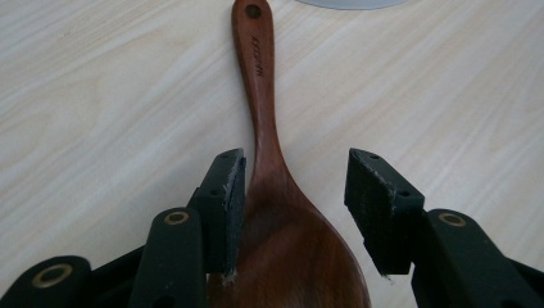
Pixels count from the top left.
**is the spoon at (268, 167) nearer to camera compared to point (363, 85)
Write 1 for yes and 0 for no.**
1

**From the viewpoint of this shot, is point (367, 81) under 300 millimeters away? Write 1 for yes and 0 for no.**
1

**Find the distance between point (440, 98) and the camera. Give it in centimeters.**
16.9 centimeters

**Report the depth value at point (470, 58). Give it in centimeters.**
17.9 centimeters

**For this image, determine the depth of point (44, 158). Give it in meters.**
0.136 meters

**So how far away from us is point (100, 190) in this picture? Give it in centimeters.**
13.6 centimeters

